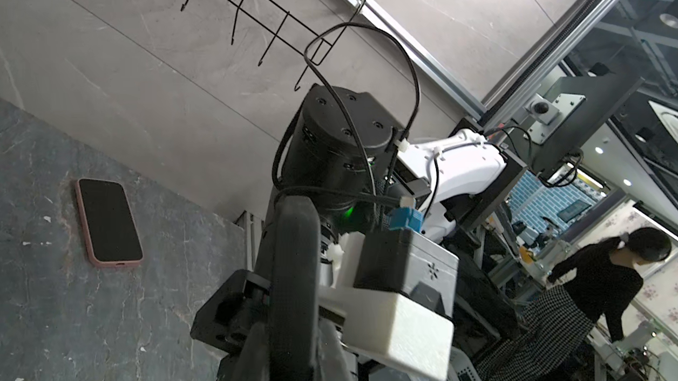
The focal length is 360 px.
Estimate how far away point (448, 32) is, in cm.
69.4
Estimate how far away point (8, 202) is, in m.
0.464
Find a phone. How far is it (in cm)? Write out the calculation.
Location: (110, 232)
Opposite edges: (82, 226), (132, 216)
Size in pixels = √((132 - 82)² + (226 - 216)²) = 51 px
True size ≈ 7.2 cm
Distance from the camera = focal length · true size / size in pixels = 360 · 7.2 / 51 = 50.8 cm
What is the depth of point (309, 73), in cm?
69.7
